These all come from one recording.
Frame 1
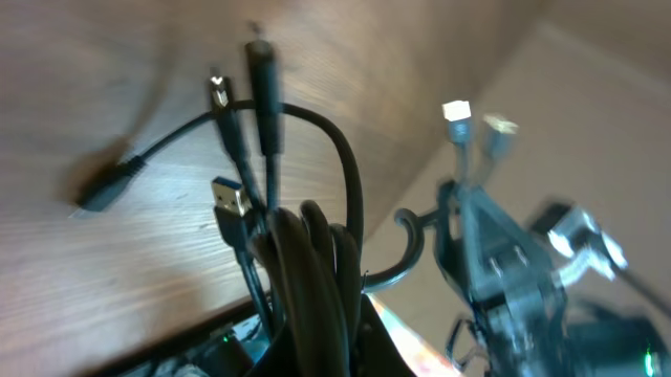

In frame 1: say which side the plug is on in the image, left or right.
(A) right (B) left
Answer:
B
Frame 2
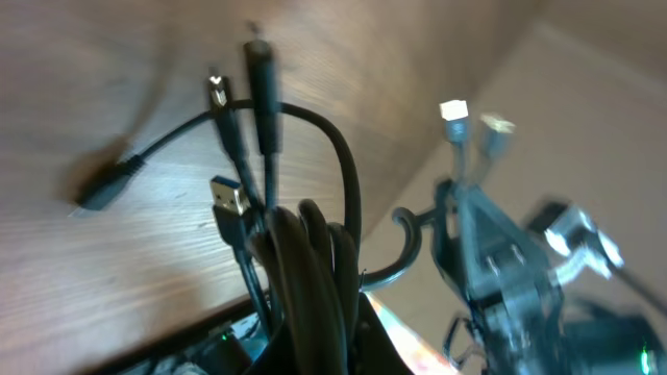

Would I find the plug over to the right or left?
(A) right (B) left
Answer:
B
